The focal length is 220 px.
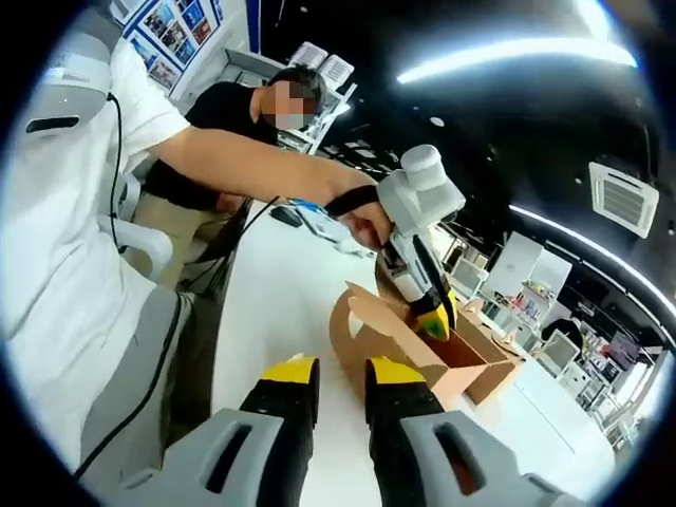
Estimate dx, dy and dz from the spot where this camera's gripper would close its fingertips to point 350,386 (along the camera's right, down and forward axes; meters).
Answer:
(-0.004, 0.070, 0.059)

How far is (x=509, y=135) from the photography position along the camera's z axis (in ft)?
6.181

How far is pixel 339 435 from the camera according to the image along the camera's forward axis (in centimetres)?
12.8

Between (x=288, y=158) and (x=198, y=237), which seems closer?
(x=288, y=158)

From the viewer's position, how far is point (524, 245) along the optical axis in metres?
3.875

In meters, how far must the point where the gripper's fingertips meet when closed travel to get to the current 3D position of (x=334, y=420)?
0.080

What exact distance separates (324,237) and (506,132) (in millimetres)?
2817

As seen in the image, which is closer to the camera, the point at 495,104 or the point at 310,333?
the point at 310,333

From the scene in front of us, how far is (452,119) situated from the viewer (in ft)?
7.970

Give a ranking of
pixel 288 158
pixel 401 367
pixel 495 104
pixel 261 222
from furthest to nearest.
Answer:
pixel 495 104, pixel 261 222, pixel 288 158, pixel 401 367

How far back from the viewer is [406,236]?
0.678 ft

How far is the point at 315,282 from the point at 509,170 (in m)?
3.644

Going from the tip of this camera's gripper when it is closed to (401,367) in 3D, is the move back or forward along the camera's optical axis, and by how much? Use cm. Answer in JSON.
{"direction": "back", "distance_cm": 3.3}

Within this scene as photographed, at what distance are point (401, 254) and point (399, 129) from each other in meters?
4.230

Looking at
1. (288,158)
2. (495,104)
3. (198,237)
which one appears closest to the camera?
(288,158)

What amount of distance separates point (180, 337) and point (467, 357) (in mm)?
362

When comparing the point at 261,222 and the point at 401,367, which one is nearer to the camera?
the point at 401,367

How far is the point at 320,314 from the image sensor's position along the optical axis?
0.940 feet

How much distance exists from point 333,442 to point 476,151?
378.7 centimetres

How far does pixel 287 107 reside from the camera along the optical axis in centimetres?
63.7

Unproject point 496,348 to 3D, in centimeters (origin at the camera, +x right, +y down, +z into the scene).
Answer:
(22.2, 13.4, 24.2)

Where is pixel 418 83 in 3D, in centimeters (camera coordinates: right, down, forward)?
(98.2, -218.8, 210.5)

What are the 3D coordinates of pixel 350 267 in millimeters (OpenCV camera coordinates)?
(20, 32, 546)

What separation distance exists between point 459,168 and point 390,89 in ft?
6.661

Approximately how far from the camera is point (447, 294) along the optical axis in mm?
248

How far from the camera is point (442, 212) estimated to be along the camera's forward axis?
0.613 ft

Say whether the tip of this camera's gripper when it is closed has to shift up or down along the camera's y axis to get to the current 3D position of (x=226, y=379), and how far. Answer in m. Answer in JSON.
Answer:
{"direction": "down", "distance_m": 0.037}
